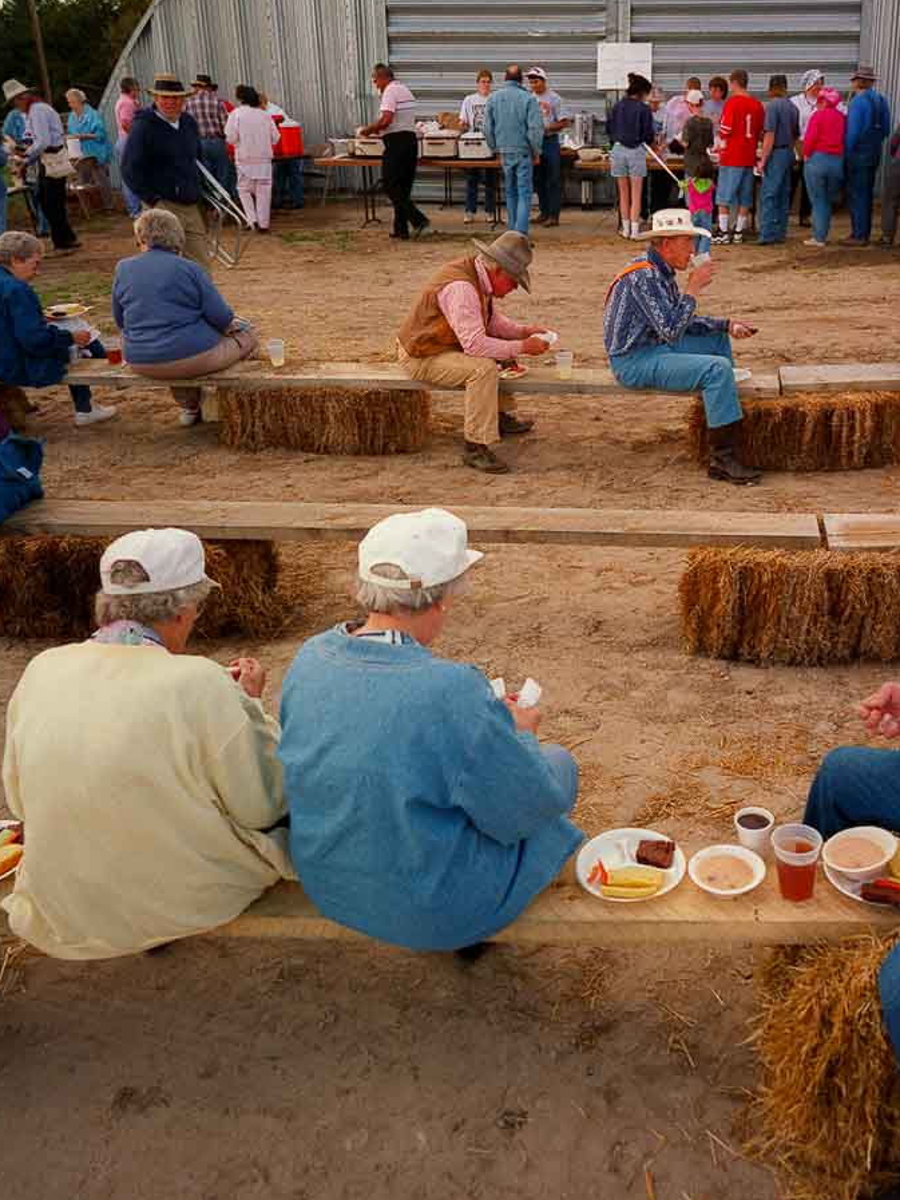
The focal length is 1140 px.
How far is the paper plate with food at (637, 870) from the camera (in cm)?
276.2
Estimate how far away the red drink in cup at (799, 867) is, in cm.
261.9
